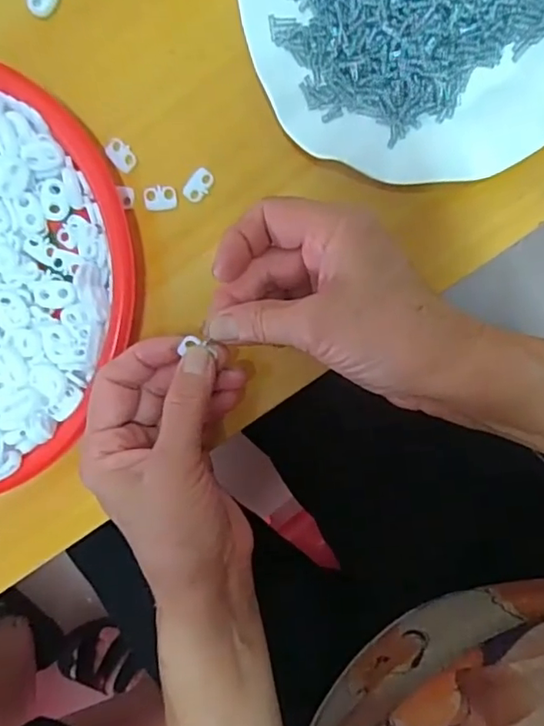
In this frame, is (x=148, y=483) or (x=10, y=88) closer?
(x=148, y=483)

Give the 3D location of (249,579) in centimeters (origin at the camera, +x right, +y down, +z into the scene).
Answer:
(-1.1, 11.0, 28.1)

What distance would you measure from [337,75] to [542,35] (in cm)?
10.2

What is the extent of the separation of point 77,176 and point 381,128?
0.526ft

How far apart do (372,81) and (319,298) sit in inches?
5.08

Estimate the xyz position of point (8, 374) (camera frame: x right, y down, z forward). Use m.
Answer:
(-0.138, 0.007, 0.310)

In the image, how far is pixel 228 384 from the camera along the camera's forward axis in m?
0.28

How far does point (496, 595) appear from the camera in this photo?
1.115ft

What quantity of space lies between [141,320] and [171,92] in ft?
0.41

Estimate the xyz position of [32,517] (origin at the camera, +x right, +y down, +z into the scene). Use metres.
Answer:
(-0.145, 0.096, 0.352)

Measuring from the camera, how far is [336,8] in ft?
0.94

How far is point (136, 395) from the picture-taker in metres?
0.29

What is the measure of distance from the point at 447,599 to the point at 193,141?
0.33 meters

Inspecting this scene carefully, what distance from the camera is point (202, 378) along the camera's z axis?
0.27 m

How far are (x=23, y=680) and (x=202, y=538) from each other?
2.481 ft

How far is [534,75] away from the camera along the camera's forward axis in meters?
0.27

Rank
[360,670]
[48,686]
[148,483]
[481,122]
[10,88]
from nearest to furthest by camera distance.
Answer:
[148,483] < [481,122] < [10,88] < [360,670] < [48,686]

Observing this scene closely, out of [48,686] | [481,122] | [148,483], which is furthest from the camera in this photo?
[48,686]

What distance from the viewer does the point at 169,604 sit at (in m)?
0.25

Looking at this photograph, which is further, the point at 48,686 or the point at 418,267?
the point at 48,686

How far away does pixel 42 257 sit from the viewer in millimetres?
327

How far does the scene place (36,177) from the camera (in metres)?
0.32

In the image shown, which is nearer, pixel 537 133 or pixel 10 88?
pixel 537 133
